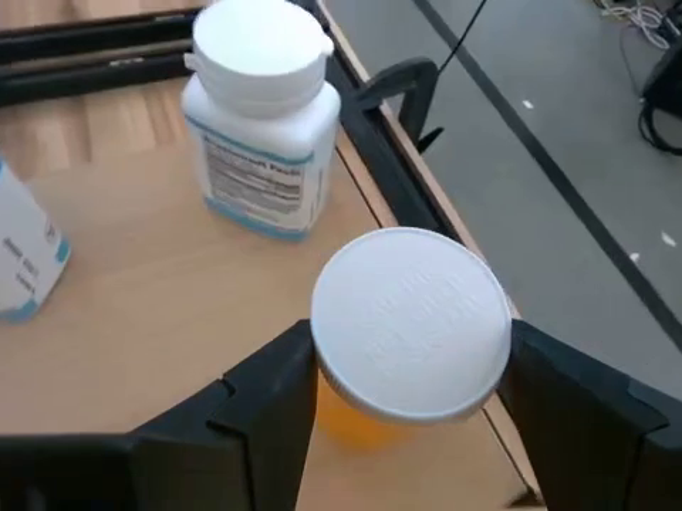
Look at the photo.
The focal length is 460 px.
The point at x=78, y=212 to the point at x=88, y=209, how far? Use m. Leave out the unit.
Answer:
0.004
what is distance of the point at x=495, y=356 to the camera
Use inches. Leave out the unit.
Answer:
3.8
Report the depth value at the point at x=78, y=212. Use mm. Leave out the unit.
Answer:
204
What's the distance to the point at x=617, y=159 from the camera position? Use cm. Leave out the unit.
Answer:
170.3
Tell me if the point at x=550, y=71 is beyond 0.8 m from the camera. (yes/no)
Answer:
yes
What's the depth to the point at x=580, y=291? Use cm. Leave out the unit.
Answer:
138.2
